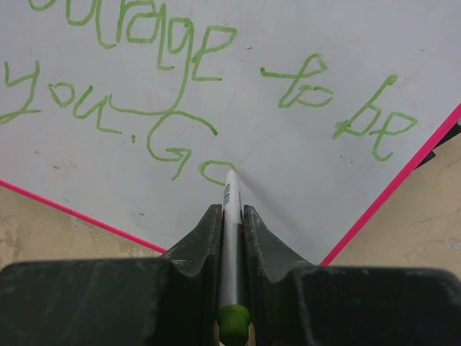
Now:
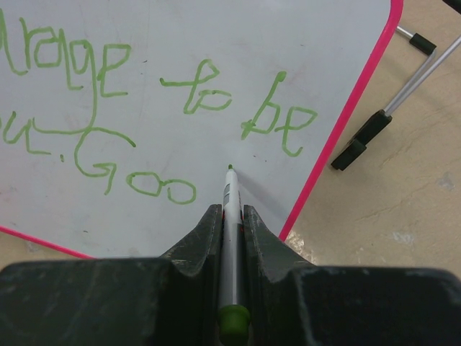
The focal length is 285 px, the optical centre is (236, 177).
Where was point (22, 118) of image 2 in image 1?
[98, 94]
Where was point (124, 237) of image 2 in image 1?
[185, 224]
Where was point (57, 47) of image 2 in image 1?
[154, 23]
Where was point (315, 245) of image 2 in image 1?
[368, 246]
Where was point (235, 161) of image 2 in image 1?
[318, 160]
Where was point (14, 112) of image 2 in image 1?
[91, 86]
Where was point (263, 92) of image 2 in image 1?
[367, 94]
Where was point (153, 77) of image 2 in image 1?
[253, 65]
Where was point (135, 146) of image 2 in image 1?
[216, 134]
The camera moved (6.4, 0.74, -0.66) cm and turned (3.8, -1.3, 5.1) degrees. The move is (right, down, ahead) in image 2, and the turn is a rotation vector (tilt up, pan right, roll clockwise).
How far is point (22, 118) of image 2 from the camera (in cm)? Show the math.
In image 1: (98, 94)
Lens distortion: small
Without the rotation = (98, 94) rotated by (-3.8, 1.3, -5.1) degrees = (102, 127)
Shift in x = 102 - 22 = 80 px
Pixels from centre = 102 - 236 = -134 px
Depth = (focal length * move right - pixels from centre * move ahead) / shift = (285 * 6.4 - (-134) * (-0.66)) / 80 = (1824 - 88.44) / 80 = 1735.56 / 80 = 21.7 cm
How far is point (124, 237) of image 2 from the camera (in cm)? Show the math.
In image 1: (185, 224)
Lens distortion: small
Without the rotation = (185, 224) rotated by (-3.8, 1.3, -5.1) degrees = (196, 248)
Shift in x = 196 - 124 = 72 px
Pixels from centre = 196 - 236 = -40 px
Depth = (focal length * move right - pixels from centre * move ahead) / shift = (285 * 6.4 - (-40) * (-0.66)) / 72 = (1824 - 26.4) / 72 = 1797.6 / 72 = 25.0 cm
